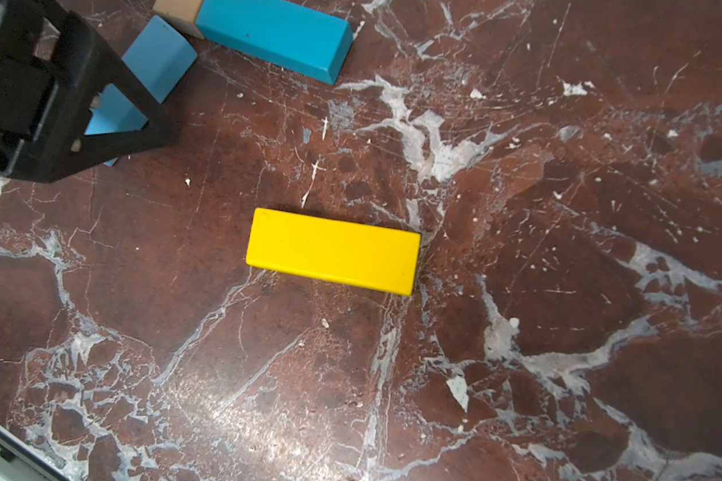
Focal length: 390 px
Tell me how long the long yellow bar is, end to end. 9.1 cm
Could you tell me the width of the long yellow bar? 3.1 cm
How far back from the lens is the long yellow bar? 20.4 cm
